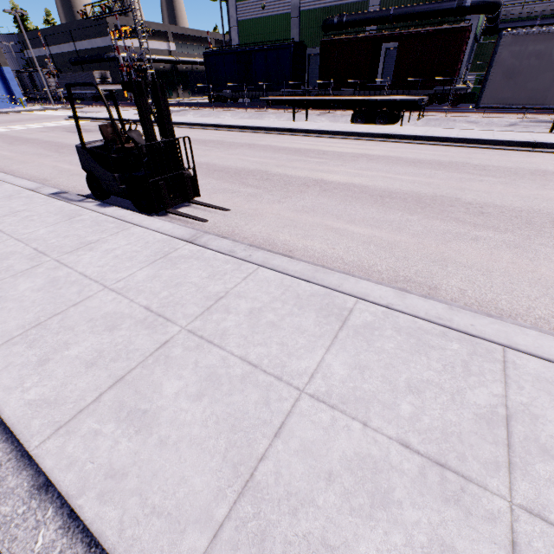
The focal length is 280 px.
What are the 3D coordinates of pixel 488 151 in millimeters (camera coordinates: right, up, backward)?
(7653, 4554, -10016)

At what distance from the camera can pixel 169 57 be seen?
4912cm

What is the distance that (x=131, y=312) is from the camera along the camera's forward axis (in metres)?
2.79

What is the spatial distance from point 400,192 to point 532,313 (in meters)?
4.16

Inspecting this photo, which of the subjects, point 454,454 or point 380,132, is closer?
point 454,454

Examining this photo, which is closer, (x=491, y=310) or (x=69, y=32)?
(x=491, y=310)

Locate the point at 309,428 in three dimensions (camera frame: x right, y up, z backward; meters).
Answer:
(0.21, -0.99, -1.81)

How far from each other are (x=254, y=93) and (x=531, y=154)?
1081 inches

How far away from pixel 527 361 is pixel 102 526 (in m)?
3.06

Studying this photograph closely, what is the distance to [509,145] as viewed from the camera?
10.2 metres

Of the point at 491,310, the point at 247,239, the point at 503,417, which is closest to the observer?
the point at 503,417

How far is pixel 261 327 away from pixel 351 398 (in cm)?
99

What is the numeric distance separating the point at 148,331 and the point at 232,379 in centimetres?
99

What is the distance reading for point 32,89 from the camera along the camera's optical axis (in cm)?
5147

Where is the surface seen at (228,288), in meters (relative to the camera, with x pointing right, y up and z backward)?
(-0.53, -0.13, -3.08)

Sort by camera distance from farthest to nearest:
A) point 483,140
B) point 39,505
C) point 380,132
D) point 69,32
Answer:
point 69,32, point 380,132, point 483,140, point 39,505

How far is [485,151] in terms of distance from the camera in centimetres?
1002

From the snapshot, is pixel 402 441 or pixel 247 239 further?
pixel 247 239

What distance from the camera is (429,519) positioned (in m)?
1.42

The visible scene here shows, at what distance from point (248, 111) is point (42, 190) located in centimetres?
2383

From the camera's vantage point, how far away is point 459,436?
5.75 ft

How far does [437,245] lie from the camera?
14.3 ft

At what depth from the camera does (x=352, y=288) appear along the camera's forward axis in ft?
9.83
